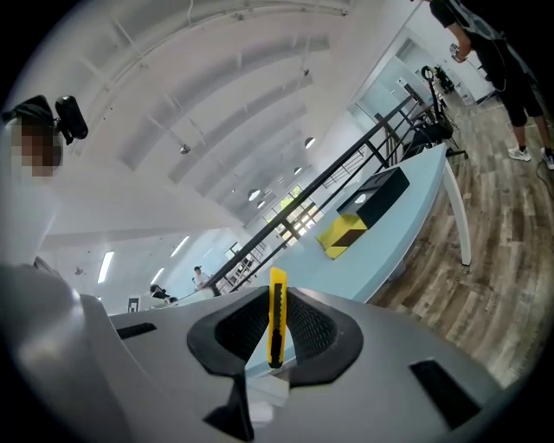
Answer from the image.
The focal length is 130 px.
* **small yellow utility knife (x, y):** <278, 312>
